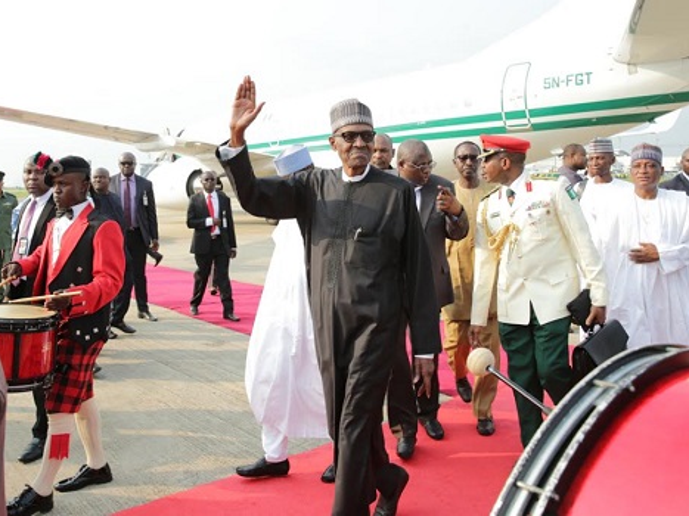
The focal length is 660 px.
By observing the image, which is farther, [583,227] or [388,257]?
[583,227]

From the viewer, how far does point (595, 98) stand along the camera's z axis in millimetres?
11219

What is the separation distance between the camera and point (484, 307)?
162 inches

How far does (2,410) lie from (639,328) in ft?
13.9

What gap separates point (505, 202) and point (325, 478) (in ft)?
6.13

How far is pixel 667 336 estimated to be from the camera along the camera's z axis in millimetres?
4501

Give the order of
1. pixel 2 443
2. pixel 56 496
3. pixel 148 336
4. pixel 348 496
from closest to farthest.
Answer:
pixel 2 443, pixel 348 496, pixel 56 496, pixel 148 336

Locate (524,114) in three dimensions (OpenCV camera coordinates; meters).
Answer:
(3.22, -2.59, 12.11)

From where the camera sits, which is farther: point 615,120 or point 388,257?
point 615,120

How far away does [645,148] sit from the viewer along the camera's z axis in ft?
15.0

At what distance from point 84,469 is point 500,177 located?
110 inches

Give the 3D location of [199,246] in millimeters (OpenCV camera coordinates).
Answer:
(-1690, -130, 7582)

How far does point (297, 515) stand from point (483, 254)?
78.0 inches

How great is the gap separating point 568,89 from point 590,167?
6922 mm

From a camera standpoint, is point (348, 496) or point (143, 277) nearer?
point (348, 496)

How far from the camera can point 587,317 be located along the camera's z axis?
3626 mm

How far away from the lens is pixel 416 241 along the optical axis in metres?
2.96

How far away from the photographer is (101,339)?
3.25 m

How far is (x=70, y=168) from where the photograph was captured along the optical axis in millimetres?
3250

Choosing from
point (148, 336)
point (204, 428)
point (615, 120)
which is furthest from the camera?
point (615, 120)

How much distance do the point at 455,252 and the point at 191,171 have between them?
1442 cm

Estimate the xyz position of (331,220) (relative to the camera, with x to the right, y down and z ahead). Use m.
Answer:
(-0.06, -0.17, 2.91)

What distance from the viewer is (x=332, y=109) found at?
9.67 feet
